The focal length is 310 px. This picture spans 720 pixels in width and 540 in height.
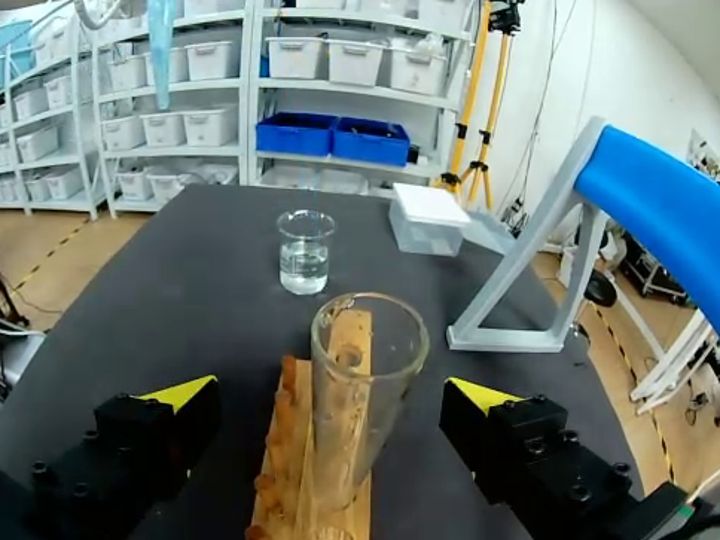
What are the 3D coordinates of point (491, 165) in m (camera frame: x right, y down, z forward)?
(1.038, -0.805, 2.207)

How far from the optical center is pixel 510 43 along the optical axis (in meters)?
1.640

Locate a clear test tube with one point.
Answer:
(365,415)

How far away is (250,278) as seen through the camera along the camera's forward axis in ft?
1.245

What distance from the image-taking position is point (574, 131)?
6.553 feet

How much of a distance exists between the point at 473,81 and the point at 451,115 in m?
0.616

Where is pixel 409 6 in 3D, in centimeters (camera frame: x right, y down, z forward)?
(31.8, -146.8, 128.3)

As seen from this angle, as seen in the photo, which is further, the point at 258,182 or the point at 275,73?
the point at 258,182

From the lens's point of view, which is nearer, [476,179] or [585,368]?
[585,368]

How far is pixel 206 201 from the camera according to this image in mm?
545

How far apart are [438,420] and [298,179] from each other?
1897 millimetres

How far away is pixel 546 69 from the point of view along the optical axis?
1.716 metres

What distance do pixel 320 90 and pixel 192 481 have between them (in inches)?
88.85

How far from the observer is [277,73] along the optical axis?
4.527 ft

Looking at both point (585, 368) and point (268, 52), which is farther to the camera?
point (268, 52)

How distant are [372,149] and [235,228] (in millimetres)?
1285

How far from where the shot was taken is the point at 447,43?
160.1 cm

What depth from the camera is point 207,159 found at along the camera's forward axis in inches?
76.85
